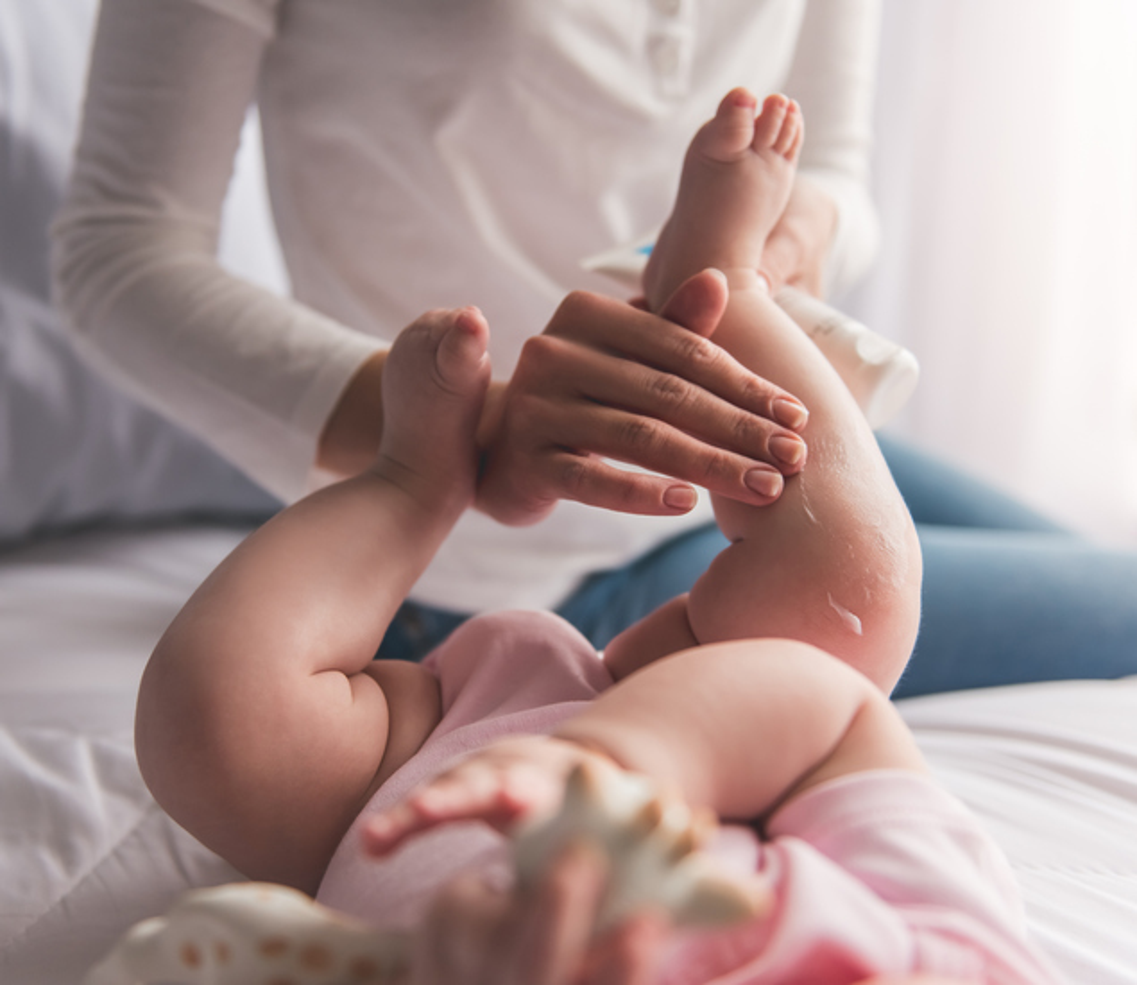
<question>Give me a length estimate for the white lotion tube at pixel (824, 325). Roughly is fine.</question>
<answer>17 cm</answer>
